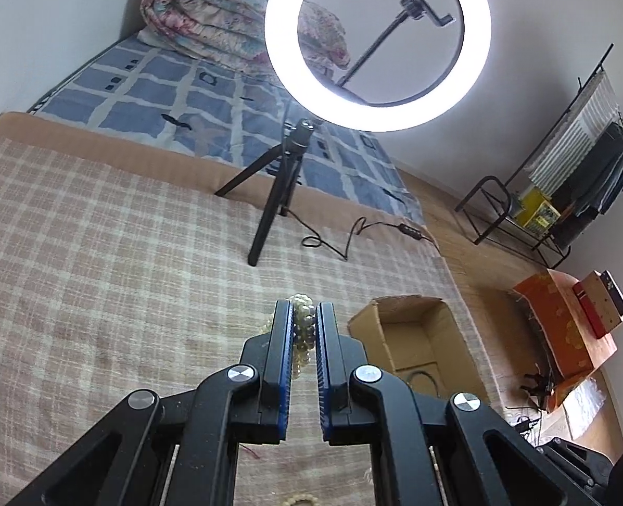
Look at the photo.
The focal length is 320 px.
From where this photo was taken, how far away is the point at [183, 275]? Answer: 37.0 centimeters.
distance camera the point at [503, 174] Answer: 212.9 centimeters.
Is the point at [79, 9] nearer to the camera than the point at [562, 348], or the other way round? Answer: The point at [79, 9].
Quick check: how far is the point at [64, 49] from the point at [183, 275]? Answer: 59.6 centimeters.
